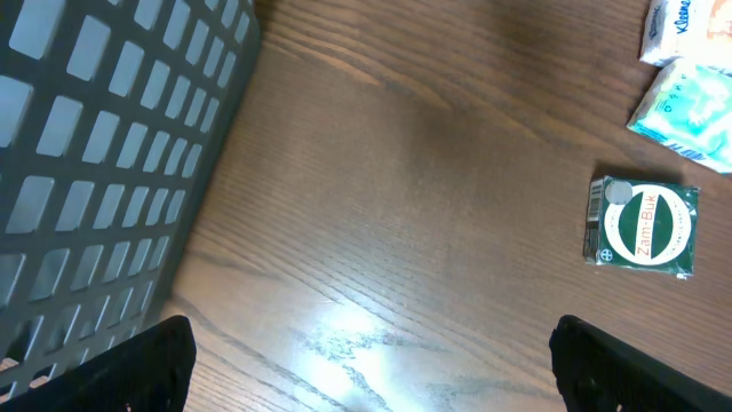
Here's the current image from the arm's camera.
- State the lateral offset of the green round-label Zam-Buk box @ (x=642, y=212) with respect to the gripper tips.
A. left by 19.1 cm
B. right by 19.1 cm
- B
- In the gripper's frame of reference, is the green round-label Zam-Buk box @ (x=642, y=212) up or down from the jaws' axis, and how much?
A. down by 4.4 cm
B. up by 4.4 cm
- A
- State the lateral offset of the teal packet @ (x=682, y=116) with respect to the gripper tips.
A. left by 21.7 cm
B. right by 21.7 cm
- B
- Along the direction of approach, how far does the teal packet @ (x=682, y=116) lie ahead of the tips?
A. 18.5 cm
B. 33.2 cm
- A
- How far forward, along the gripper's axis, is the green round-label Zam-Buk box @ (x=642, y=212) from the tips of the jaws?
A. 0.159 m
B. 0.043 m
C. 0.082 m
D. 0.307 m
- A
